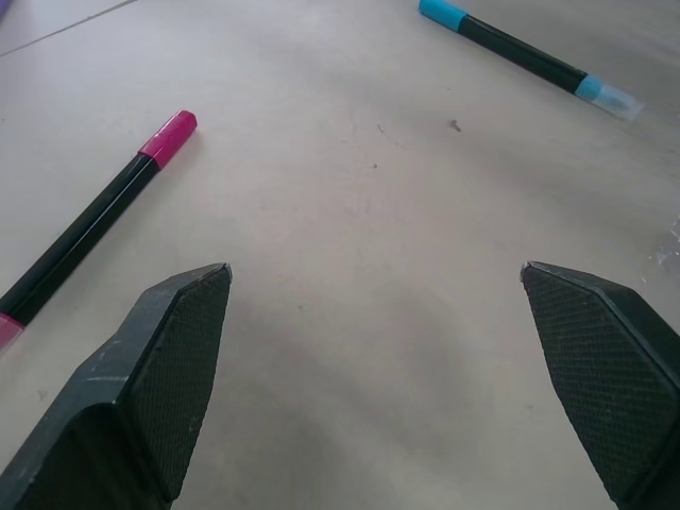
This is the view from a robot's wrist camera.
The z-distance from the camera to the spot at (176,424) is 6.8 cm.
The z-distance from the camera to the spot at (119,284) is 15.6 cm.
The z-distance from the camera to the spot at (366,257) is 16.7 cm.
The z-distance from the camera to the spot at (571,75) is 22.7 cm.
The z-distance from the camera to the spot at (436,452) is 13.0 cm.
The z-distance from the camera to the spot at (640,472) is 6.1 cm.
